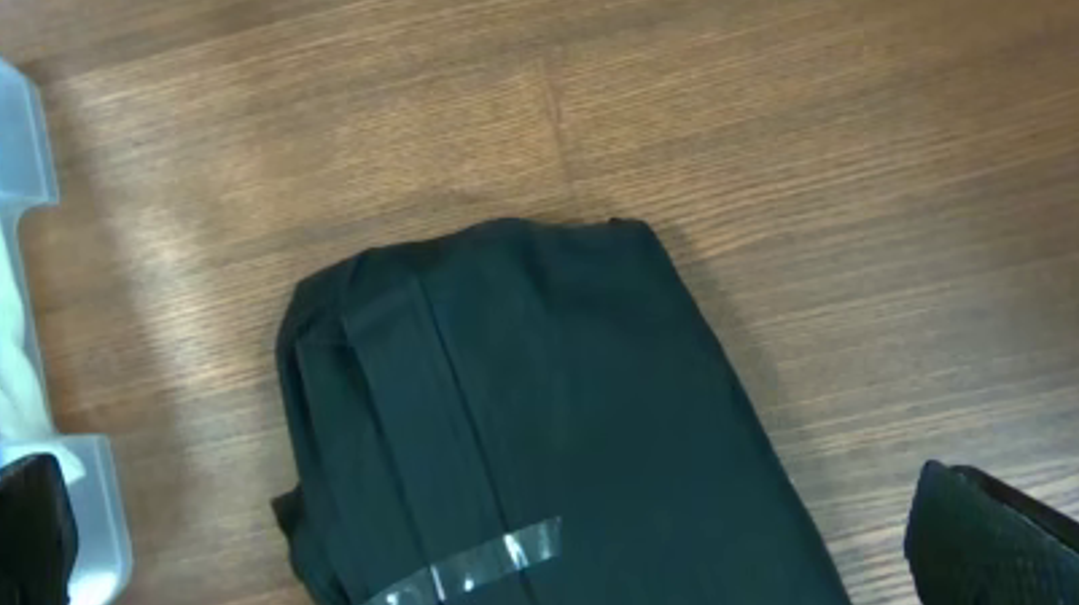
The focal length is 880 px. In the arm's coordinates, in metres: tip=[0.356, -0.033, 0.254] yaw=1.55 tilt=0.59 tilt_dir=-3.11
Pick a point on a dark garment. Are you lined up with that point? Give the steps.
Dark garment: pixel (509, 385)
Spot straight below the gripper: (535, 376)
Error right in the image ≈ -0.009 m
Error up in the image ≈ -0.002 m
Image right, in the arm's axes = (cos(yaw), sin(yaw)) = (cos(1.55), sin(1.55)) = (0.021, 1.000)
Image up, in the arm's axes = (-sin(yaw), cos(yaw)) = (-1.000, 0.021)
Move = error right × image right + error up × image up = -0.009 × (0.021, 1.000) + (-0.002) × (-1.000, 0.021) = (0.002, -0.009) m
Goal = tip + move = (0.356, -0.033) + (0.002, -0.009) = (0.358, -0.042) m
Distance to move = √(0.002² + (-0.009)²) = 0.009 m
Lined up (within 0.02 m)? 0.009 < 0.02, so yes
